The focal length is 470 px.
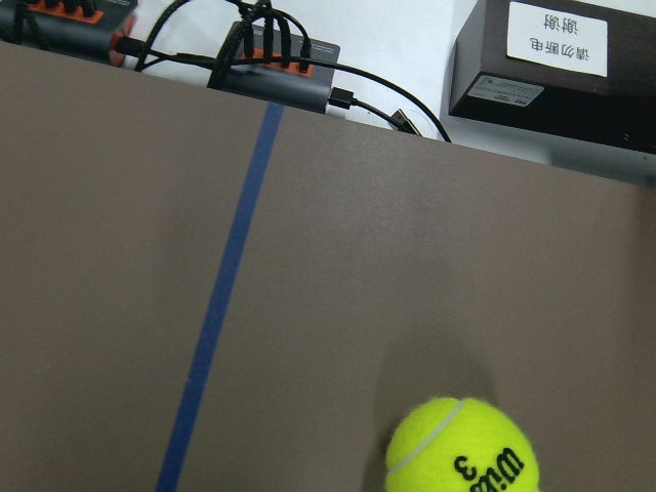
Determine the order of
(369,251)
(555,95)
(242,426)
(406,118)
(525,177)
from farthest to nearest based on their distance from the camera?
(406,118)
(555,95)
(525,177)
(369,251)
(242,426)

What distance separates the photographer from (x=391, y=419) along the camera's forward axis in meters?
0.245

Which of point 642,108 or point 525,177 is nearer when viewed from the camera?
point 525,177

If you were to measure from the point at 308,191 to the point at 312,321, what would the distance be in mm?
73

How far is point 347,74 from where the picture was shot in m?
0.407

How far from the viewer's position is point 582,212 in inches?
11.12

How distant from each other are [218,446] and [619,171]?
1.294 ft

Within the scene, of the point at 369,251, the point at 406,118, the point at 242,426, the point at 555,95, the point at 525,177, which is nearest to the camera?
the point at 242,426

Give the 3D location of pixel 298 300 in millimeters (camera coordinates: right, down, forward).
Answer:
(-16, 30, 253)

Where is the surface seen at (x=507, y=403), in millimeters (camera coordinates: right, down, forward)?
(96, 85, 251)

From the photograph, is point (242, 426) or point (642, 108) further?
point (642, 108)

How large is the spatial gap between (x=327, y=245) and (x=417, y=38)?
25.4 cm

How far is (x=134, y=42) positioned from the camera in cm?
38.9

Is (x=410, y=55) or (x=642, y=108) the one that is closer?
(x=642, y=108)

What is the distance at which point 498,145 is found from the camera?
40.9cm

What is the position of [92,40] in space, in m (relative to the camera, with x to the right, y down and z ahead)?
(-0.186, -0.161, 0.372)

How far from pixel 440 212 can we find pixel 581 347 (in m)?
0.108

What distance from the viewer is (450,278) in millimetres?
265

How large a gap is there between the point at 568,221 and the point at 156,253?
0.236 meters

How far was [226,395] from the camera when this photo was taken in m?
0.239

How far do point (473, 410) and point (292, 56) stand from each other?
28.7 cm

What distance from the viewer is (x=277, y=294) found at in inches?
9.93

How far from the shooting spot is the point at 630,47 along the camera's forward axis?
0.360 meters
